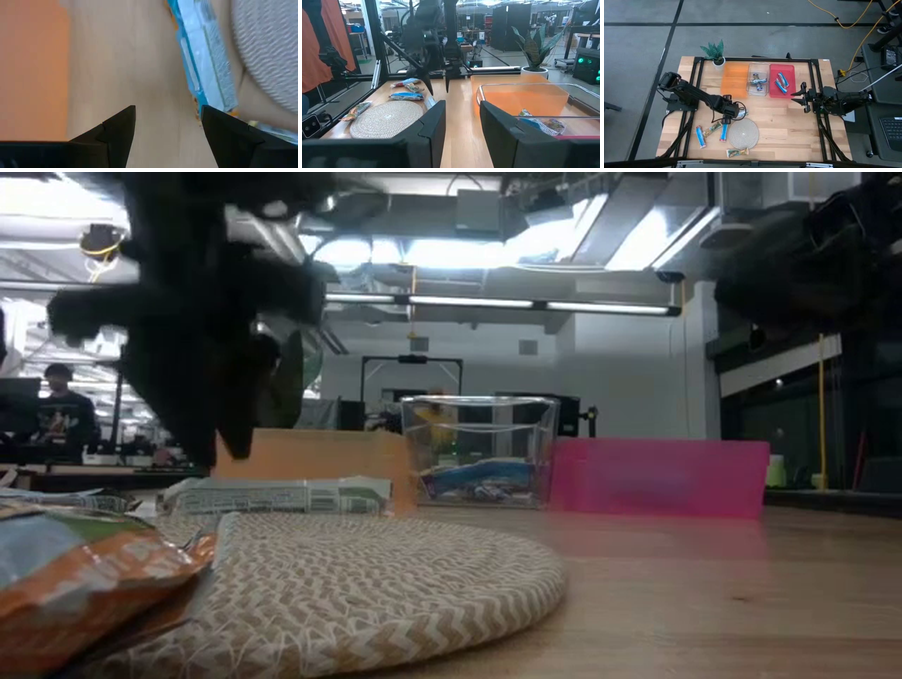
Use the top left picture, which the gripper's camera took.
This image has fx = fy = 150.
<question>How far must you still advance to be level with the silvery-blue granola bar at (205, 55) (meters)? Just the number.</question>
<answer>0.033</answer>
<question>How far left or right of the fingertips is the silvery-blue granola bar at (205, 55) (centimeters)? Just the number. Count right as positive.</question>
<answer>+3.7</answer>
